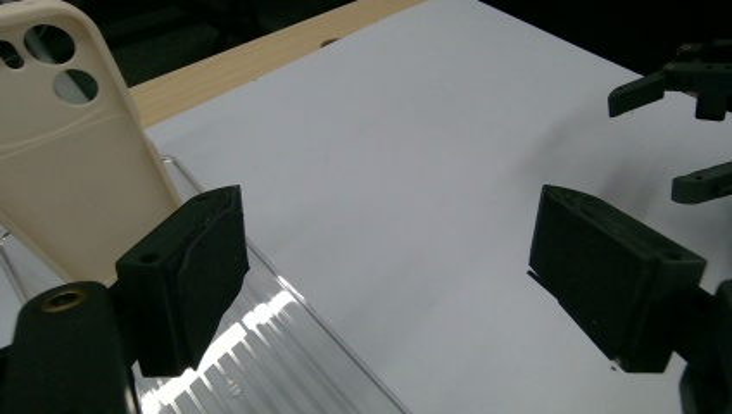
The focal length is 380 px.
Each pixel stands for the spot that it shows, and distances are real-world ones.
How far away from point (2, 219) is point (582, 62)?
604 millimetres

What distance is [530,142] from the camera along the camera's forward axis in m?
0.39

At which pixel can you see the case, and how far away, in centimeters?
(69, 163), 19.6 centimeters

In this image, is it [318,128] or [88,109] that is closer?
[88,109]

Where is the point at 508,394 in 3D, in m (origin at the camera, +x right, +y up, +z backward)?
(0.092, -0.121, -0.240)

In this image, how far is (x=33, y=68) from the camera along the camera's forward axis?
166mm

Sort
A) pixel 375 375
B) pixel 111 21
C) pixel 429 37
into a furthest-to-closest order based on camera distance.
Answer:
pixel 111 21 > pixel 429 37 > pixel 375 375

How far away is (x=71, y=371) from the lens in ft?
0.17

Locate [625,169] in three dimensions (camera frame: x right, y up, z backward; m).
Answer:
(0.267, 0.038, -0.381)

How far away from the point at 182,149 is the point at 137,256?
0.31 metres

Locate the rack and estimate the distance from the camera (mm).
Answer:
(259, 344), 243 mm

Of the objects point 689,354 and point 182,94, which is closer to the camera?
point 689,354

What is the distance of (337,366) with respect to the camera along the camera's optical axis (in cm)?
24.0

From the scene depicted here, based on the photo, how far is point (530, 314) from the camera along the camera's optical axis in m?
0.28

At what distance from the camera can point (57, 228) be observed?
0.21 metres

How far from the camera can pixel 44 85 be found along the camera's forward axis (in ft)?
0.57

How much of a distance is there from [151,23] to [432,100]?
1.67 meters

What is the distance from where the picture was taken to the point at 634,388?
0.25 meters

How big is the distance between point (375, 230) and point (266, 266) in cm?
9.0
